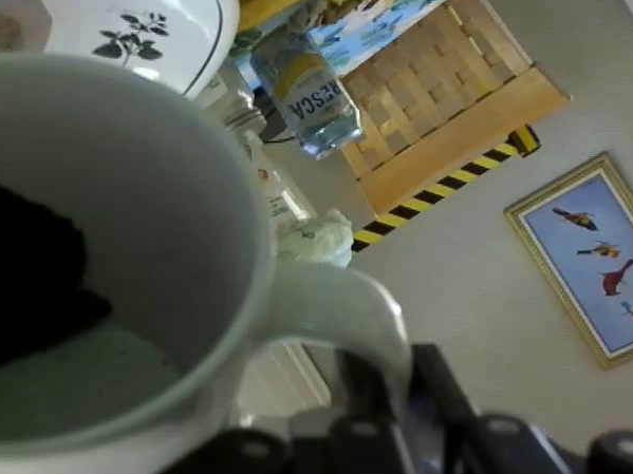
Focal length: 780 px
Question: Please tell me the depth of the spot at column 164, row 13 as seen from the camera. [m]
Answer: 0.403

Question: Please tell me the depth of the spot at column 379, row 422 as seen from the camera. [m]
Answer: 0.124

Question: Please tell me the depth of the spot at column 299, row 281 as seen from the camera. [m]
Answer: 0.153

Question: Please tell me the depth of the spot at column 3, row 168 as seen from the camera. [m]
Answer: 0.169

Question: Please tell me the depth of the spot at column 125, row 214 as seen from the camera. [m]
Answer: 0.181

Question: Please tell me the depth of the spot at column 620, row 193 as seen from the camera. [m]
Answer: 2.078

